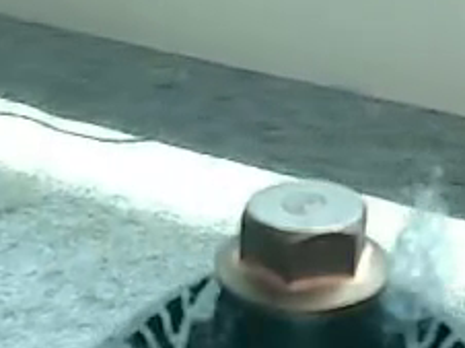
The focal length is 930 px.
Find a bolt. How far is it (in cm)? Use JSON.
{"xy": [303, 227], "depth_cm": 11.1}
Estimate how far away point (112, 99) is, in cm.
49.7
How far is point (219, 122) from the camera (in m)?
0.482
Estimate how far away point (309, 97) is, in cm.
51.4
